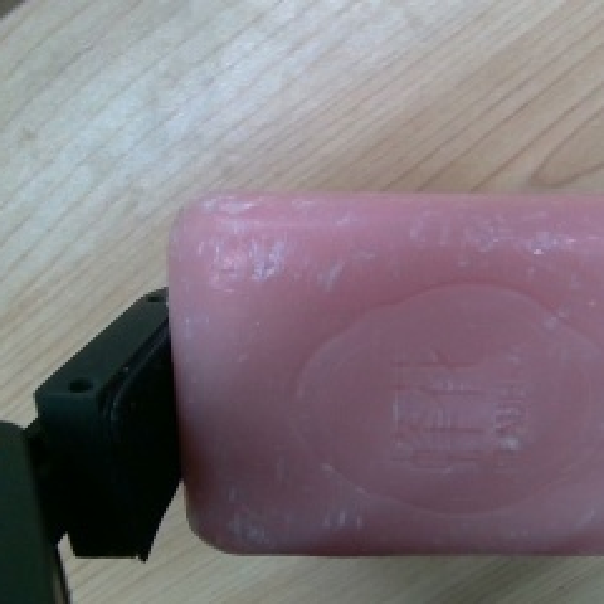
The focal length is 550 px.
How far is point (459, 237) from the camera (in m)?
0.063
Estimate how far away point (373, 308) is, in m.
0.064
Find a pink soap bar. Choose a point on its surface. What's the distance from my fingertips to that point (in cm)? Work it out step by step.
Where the fingertips would meet: at (429, 312), depth ≈ 11.2 cm
Pink soap bar: at (451, 353), depth ≈ 6.6 cm
Forward = object depth - fingertip depth = 6.6 - 11.2 = -4.6 cm
Right of the fingertips ≈ -0.1 cm
Down from the fingertips ≈ 0.4 cm
Total distance = √(forward² + right² + down²) = √((-4.6)² + (-0.1)² + 0.4²) = 4.6 cm
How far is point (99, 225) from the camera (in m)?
0.123
